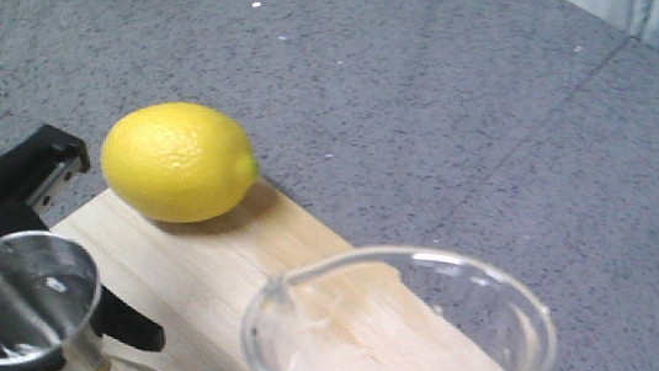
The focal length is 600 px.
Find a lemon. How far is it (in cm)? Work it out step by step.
Position in the image: (176, 158)
Endpoints: (101, 162), (255, 162)
Apparent size = 255 - 101 = 154 px
True size ≈ 8.0 cm
Distance from the camera = focal length · true size / apparent size = 600 · 8.0 / 154 = 31.2 cm
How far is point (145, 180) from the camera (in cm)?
31.4
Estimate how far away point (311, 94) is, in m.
0.45
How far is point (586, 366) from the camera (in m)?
0.35
